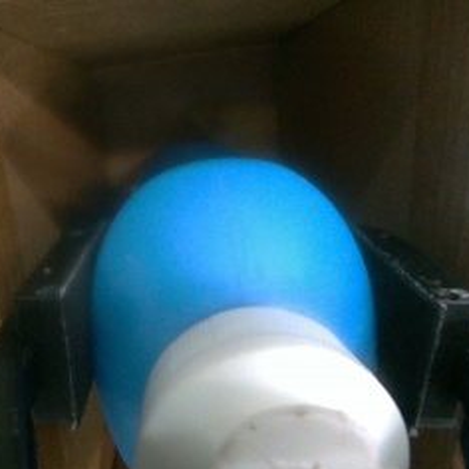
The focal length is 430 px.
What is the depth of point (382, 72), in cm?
11.1
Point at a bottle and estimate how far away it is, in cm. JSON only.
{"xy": [245, 394], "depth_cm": 5.2}
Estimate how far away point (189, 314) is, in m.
0.07
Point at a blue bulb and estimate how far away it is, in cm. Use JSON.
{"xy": [229, 237], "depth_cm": 7.3}
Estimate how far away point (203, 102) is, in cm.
22.1
